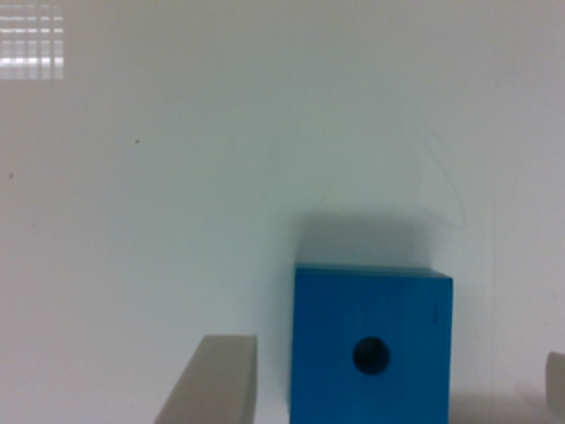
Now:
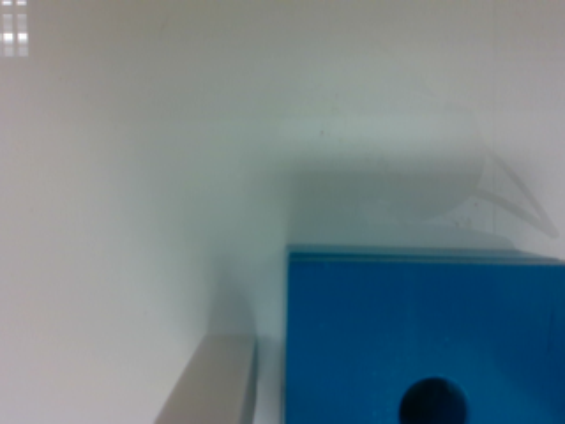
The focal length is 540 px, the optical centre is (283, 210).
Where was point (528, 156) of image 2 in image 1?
[436, 216]
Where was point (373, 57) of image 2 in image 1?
[347, 160]
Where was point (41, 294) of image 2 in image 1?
[161, 290]
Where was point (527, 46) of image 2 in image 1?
[434, 155]
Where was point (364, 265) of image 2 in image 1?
[338, 277]
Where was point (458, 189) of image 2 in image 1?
[395, 235]
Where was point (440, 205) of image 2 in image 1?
[385, 243]
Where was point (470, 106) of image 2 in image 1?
[402, 188]
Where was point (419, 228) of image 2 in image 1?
[373, 256]
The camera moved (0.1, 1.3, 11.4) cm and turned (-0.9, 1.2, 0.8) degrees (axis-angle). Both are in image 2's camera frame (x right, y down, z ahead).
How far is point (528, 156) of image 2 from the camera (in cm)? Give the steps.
Match in image 1: (436, 216)
Lens distortion: small
Corrected for the turn = (436, 216) rotated by (0.9, -1.2, -0.8) degrees = (424, 205)
Disparity in x = 424 − 528 = -104 px
Pixels from centre = 424 − 283 = 141 px
Depth = (focal length × move right − pixels from centre × move ahead) / disparity = (540 × 0.1 − 141 × 11.4) / (-104) = (54 − 1607.4) / (-104) = -1553.4 / (-104) = 14.9 cm
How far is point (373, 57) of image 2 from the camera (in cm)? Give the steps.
Match in image 1: (347, 160)
Lens distortion: small
Corrected for the turn = (347, 160) rotated by (0.9, -1.2, -0.8) degrees = (335, 151)
Disparity in y = 151 − 57 = 94 px
Pixels from centre = 151 − 210 = -59 px
Depth = (focal length × move down − pixels from centre × move ahead) / disparity = (540 × 1.3 − (-59) × 11.4) / 94 = (702 − (-672.6)) / 94 = 1374.6 / 94 = 14.6 cm
